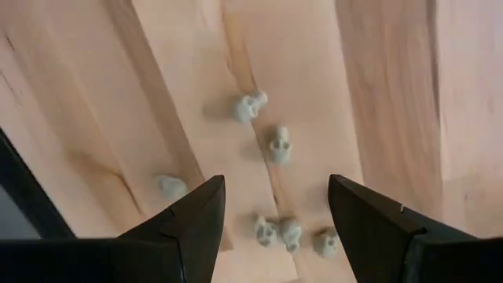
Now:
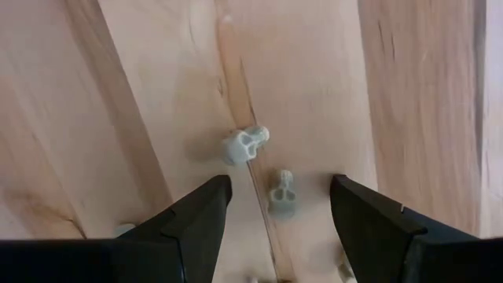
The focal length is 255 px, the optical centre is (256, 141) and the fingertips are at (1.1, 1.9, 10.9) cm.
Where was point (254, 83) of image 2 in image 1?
[254, 57]
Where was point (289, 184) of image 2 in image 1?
[285, 137]
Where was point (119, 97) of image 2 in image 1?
[150, 74]
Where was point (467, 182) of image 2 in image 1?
[429, 136]
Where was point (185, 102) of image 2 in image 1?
[201, 74]
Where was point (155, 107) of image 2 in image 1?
[178, 79]
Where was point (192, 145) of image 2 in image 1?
[207, 109]
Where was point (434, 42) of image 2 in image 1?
[395, 17]
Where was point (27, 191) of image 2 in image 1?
[85, 154]
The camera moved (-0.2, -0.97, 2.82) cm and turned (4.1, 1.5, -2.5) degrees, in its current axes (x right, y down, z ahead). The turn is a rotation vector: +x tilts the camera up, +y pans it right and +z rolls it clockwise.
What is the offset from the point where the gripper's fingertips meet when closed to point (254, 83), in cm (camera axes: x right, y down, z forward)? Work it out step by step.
Same point in image 1: (254, 57)
Lens distortion: small
Corrected for the turn = (254, 57) rotated by (-4.1, -1.5, 2.5) degrees = (251, 77)
Shift in y = 77 - 83 = -6 px, too small to triangulate
Depth by eye: about 9.2 cm
Right of the camera = (x - centre x) * depth / focal length = (254 - 256) * 9.2 / 255 = -0.1 cm
Down from the camera = (y - centre y) * depth / focal length = (83 - 141) * 9.2 / 255 = -2.1 cm
From the fingertips = (right, down, depth) - fingertips = (-0.1, -2.1, 9.2) - (1.1, 1.9, 10.9) = (-1.2, -4.0, -1.7) cm
Is that point where the fingertips would close? no
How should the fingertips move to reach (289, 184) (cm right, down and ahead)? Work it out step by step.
Same point in image 1: (285, 137)
Lens distortion: small
Corrected for the turn = (285, 137) rotated by (-4.1, -1.5, 2.5) degrees = (278, 156)
Shift in y = 156 - 184 = -28 px
Pixels from centre = 156 - 141 = 15 px
Depth = (focal length * move down - pixels from centre * move ahead) / shift = (255 * (-0.97) - 15 * 2.82) / (-28) = (-247.35 - 42.3) / (-28) = -289.65 / (-28) = 10.3 cm
Right of the camera = (x - centre x) * depth / focal length = (289 - 256) * 10.3 / 255 = 1.3 cm
Down from the camera = (y - centre y) * depth / focal length = (184 - 141) * 10.3 / 255 = 1.7 cm
From the fingertips = (right, down, depth) - fingertips = (1.3, 1.7, 10.3) - (1.1, 1.9, 10.9) = (0.2, -0.2, -0.6) cm
Is that point where the fingertips would close? yes
